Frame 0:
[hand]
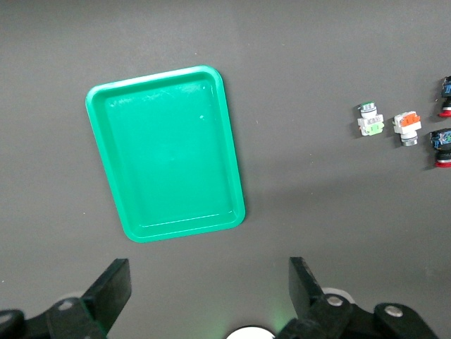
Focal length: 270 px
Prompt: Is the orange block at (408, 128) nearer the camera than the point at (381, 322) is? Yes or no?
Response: no

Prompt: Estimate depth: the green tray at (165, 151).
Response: The green tray at (165, 151) sits 0.567 m from the camera.

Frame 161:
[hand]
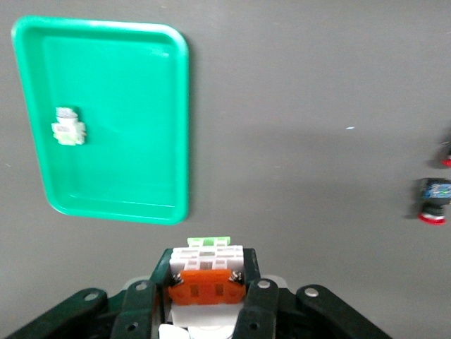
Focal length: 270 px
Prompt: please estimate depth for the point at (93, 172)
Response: Measured from the camera, the point at (93, 172) is 0.510 m away.

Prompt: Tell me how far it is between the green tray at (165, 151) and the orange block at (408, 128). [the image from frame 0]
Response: The actual distance between the green tray at (165, 151) and the orange block at (408, 128) is close to 0.484 m.

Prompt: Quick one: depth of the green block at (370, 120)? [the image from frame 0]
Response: The picture puts the green block at (370, 120) at a depth of 0.527 m.

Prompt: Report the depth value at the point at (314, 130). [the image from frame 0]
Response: The point at (314, 130) sits 0.558 m from the camera.

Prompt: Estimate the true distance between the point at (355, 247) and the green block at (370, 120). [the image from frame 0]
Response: The actual distance between the point at (355, 247) and the green block at (370, 120) is close to 0.295 m.

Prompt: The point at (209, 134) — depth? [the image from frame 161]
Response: The camera is separated from the point at (209, 134) by 0.463 m.

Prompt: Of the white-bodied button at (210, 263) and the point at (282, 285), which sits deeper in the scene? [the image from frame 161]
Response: In terms of distance to the camera, between the white-bodied button at (210, 263) and the point at (282, 285) the larger belongs to the point at (282, 285).

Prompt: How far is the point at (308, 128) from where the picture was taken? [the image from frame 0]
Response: The z-distance from the camera to the point at (308, 128) is 0.557 m.

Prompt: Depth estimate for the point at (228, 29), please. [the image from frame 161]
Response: Relative to the camera, the point at (228, 29) sits at a depth of 0.402 m.

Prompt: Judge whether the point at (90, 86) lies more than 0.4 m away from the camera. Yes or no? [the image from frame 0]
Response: yes

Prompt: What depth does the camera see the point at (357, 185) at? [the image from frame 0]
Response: Along the camera's viewing axis, the point at (357, 185) is 0.590 m out.

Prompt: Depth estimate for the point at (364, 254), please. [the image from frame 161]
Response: From where the picture was taken, the point at (364, 254) is about 0.525 m away.

